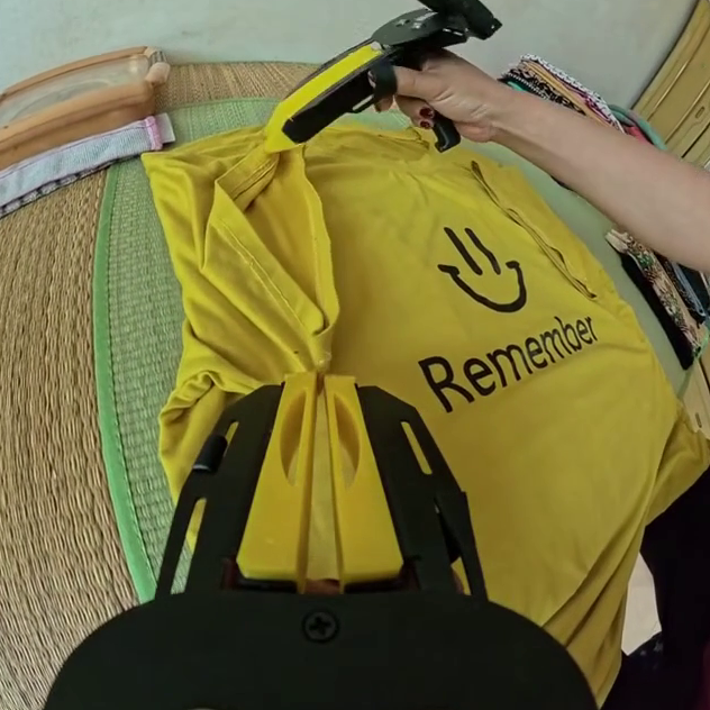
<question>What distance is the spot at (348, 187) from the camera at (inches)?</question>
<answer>roughly 17.2 inches</answer>
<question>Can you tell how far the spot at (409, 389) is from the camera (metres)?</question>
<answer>roughly 0.299 metres</answer>
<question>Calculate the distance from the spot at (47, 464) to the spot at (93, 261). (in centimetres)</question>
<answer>roughly 22.8 centimetres</answer>
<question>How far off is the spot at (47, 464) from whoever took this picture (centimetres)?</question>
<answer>roughly 17.3 centimetres</answer>
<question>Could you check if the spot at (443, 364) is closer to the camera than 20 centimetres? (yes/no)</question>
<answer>no</answer>
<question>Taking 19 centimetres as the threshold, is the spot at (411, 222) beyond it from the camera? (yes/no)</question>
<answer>yes</answer>
